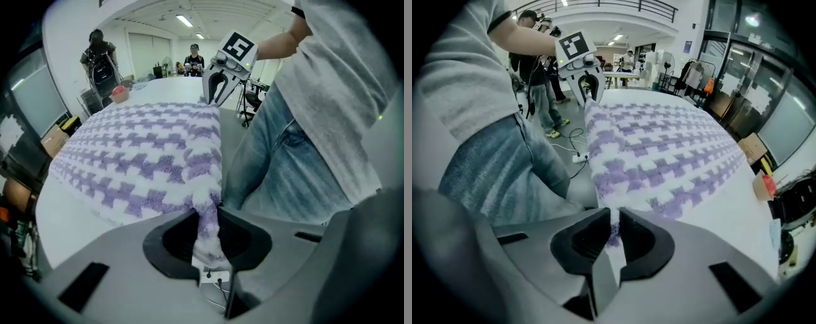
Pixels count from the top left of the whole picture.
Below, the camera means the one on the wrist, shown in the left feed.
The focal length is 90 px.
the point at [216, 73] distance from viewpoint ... 20.1 cm
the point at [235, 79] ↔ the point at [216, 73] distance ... 5.4 cm
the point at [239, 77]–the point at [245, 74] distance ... 1.9 cm
